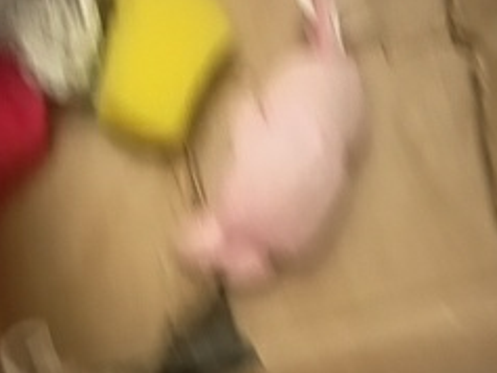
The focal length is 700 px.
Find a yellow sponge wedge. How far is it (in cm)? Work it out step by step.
Location: (170, 36)
Endpoints: (107, 37), (228, 55)
Apparent size = √((228 - 107)² + (55 - 37)²) = 122 px
True size ≈ 4.0 cm
Depth = focal length × true size / apparent size = 700 × 4.0 / 122 = 23.0 cm
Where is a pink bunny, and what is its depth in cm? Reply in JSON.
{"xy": [296, 135], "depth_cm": 20.7}
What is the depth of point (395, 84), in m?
0.245
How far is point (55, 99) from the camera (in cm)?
24.9
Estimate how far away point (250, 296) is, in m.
0.245
